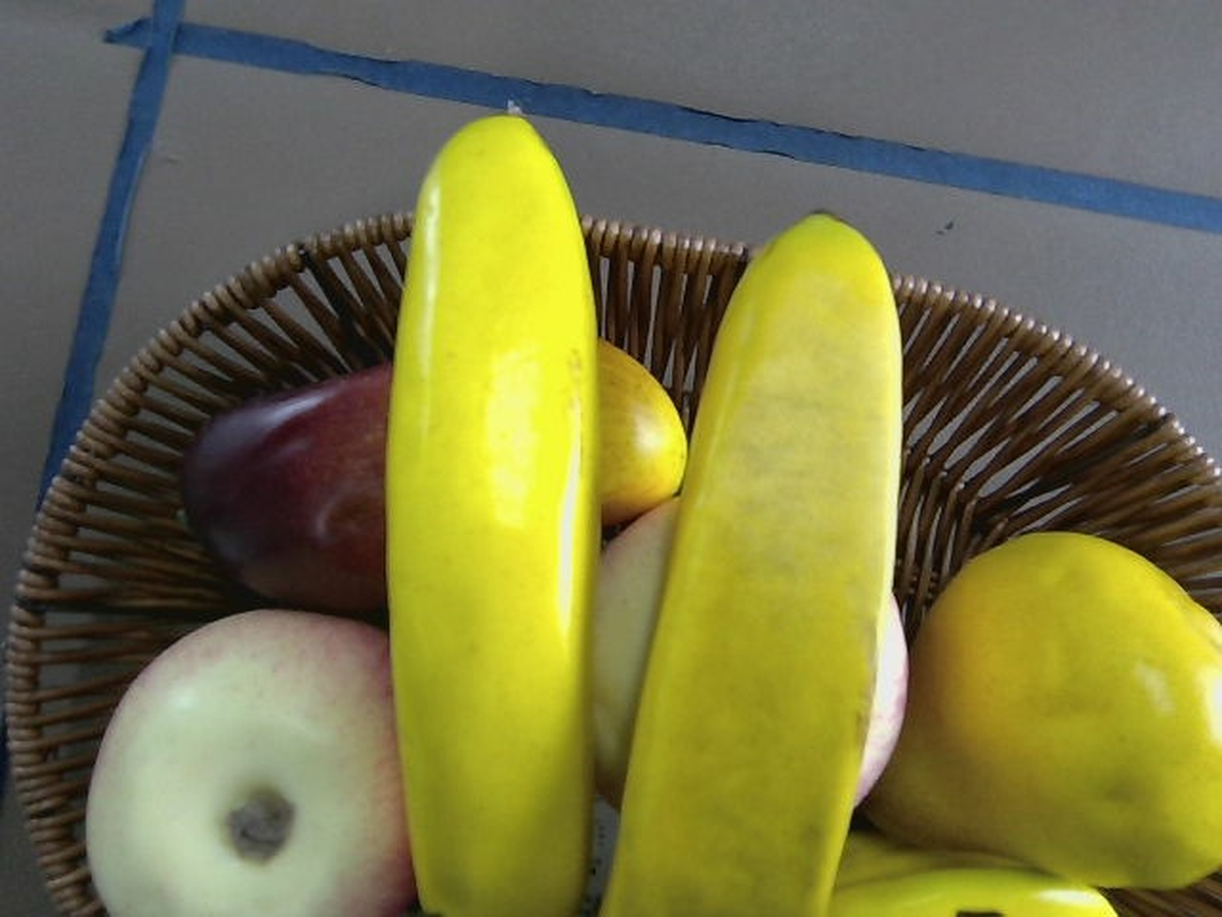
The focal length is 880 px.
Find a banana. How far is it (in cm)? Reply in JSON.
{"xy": [749, 740], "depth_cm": 14.6}
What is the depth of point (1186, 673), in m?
0.172
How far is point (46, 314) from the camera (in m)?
0.265
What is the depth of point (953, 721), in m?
0.183
